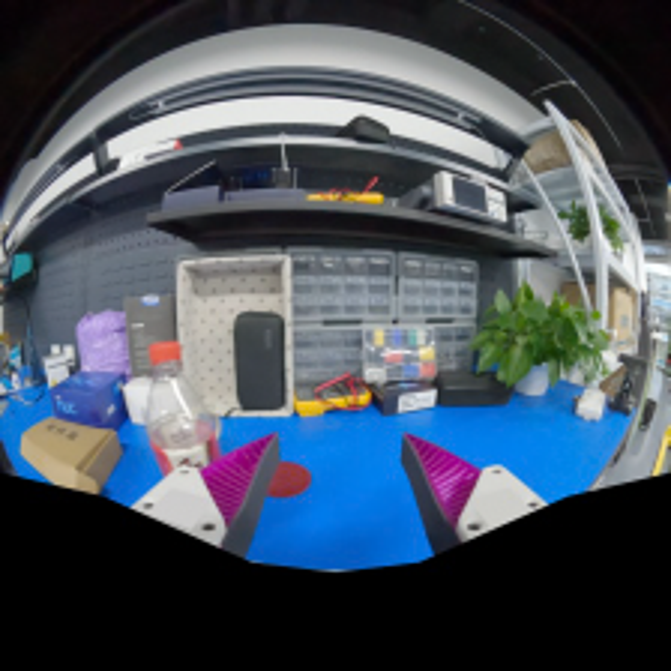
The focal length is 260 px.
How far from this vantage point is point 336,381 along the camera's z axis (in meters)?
0.623

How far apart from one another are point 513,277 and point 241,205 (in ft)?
3.329

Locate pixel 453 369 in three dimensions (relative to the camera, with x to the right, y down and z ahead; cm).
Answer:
(31.9, 9.8, 66.2)

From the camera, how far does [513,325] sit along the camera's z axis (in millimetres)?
520

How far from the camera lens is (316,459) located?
0.402m

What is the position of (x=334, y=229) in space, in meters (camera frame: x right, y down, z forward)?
(-0.009, -0.282, 0.665)

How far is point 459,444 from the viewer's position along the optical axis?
419 millimetres

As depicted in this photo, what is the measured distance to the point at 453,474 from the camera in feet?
0.310

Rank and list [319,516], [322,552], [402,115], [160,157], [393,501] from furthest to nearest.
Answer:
[402,115], [160,157], [393,501], [319,516], [322,552]

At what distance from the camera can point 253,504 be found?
9.0 centimetres

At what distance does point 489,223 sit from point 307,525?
0.703m

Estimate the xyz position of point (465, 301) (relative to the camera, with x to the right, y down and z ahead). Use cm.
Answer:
(37.6, -9.7, 69.7)

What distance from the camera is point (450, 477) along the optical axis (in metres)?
0.093

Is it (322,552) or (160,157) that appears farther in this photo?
(160,157)

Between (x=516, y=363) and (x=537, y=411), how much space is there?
0.563 feet

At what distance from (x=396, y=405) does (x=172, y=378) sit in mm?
490

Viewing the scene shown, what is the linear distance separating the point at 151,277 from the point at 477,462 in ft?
3.230

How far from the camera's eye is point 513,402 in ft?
1.891

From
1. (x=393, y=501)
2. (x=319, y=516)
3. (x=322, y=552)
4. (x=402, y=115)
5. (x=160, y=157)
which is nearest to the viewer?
(x=322, y=552)

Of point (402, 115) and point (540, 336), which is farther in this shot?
point (402, 115)

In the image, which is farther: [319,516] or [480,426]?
[480,426]

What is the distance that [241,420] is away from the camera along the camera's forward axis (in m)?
0.524

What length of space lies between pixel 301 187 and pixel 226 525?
834 mm
